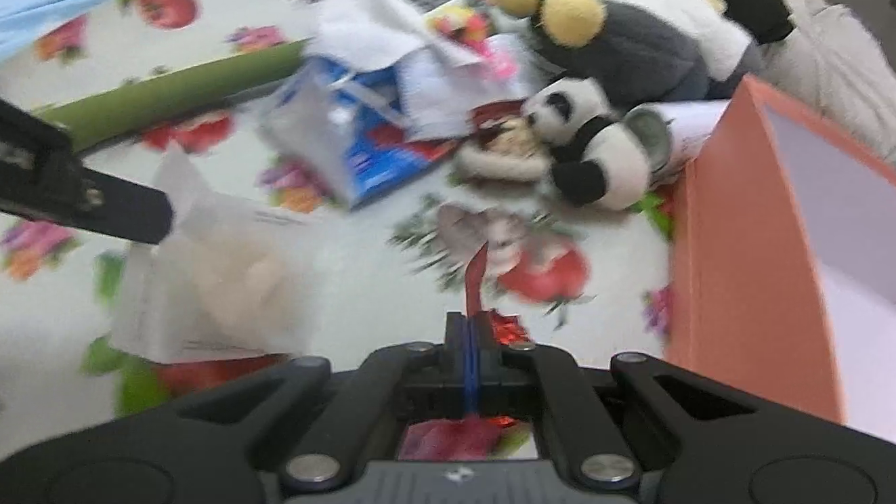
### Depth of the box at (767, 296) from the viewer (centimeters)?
Around 19.6 cm.

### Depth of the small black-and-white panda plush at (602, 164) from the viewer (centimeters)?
Around 33.2 cm.

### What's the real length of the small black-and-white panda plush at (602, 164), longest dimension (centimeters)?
Around 10.5 cm.

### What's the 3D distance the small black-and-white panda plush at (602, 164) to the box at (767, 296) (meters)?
Around 0.159 m.

